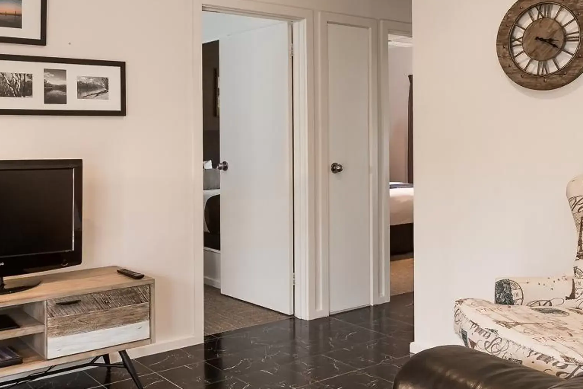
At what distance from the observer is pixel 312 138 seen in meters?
4.60

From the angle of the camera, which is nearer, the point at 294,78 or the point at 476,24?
the point at 476,24

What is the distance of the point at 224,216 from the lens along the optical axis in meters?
5.25

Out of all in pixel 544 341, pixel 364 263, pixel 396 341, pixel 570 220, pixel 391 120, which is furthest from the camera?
pixel 391 120

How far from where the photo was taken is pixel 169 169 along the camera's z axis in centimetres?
388

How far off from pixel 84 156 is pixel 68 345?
1062mm

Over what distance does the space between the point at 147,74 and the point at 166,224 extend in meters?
0.89

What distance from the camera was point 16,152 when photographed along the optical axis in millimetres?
3229

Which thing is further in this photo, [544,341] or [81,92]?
[81,92]

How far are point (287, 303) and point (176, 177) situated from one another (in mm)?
1387

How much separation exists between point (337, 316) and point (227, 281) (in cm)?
98

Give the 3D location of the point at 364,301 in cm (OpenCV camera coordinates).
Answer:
(52, 79, 505)

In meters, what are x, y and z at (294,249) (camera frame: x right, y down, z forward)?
(0.01, 0.39, 4.70)

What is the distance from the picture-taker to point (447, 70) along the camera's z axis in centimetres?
384

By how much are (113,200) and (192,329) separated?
98cm

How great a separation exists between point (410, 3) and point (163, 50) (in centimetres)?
238

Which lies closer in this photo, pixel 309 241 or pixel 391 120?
pixel 309 241

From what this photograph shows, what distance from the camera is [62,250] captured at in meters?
3.14

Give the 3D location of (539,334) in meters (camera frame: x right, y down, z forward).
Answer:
(0.91, 0.52, 2.64)

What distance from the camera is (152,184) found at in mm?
3796

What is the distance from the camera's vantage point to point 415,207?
13.2 ft

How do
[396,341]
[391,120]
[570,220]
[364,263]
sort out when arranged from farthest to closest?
[391,120] > [364,263] > [396,341] > [570,220]

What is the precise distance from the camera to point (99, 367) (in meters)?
3.55
